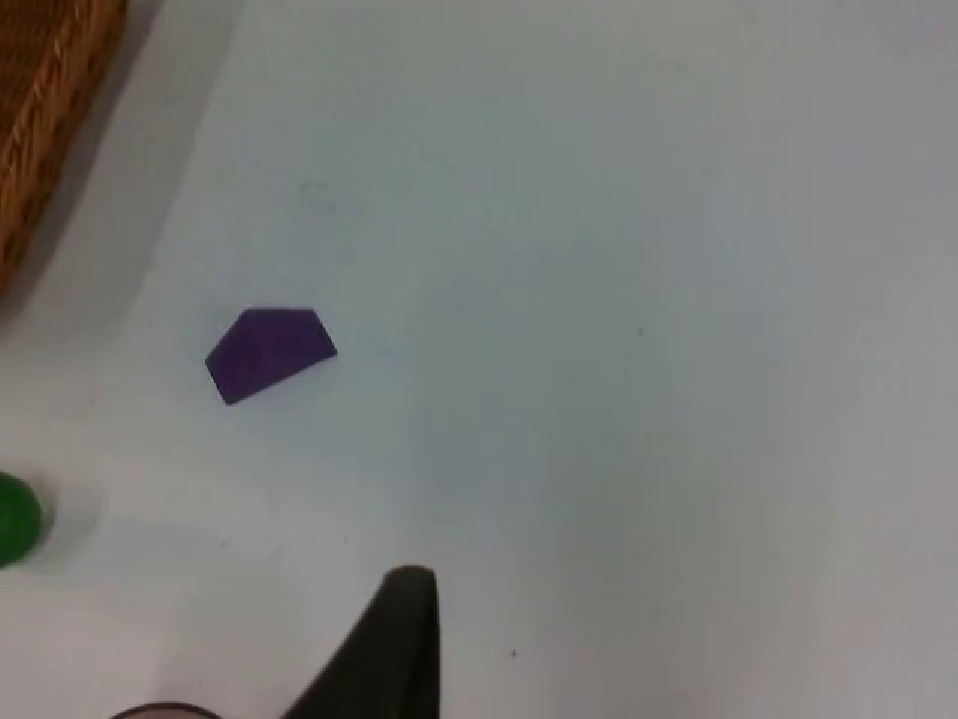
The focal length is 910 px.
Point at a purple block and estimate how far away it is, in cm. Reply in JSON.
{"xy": [271, 355], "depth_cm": 42.3}
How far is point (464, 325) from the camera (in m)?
0.459
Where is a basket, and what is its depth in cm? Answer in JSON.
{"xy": [45, 105], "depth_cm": 44.3}
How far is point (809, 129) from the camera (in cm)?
51.5
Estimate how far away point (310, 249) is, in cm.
47.8
